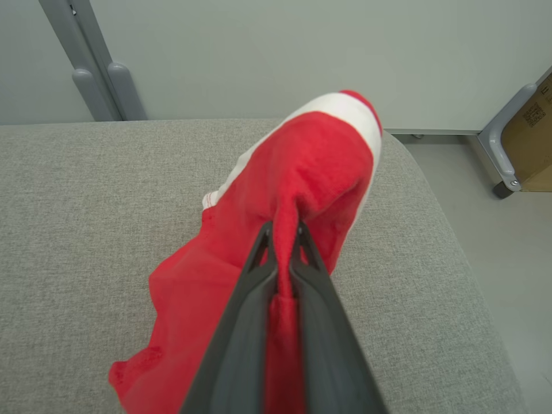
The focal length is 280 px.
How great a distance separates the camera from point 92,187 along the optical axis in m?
0.233

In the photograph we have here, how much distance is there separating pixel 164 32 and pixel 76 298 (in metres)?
0.471

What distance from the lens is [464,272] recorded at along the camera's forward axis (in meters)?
0.239

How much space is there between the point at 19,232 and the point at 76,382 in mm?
120

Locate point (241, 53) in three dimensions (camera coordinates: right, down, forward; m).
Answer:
(-0.063, -0.280, 0.536)

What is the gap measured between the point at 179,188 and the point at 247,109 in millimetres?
445

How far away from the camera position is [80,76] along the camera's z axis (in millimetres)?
503

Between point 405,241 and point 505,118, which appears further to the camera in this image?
point 505,118

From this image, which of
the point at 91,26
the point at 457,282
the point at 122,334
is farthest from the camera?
the point at 91,26

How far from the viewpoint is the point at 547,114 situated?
0.684m

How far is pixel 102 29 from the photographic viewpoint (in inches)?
18.51

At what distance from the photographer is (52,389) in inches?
6.18

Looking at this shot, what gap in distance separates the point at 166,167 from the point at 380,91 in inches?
21.53

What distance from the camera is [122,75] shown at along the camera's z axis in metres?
0.526

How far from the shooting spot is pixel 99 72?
1.701 feet

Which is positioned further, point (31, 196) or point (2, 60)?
point (2, 60)

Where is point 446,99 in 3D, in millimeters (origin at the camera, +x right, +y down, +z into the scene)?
(400, -251, 679)

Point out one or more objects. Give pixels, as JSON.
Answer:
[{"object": "garment", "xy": [307, 160]}]
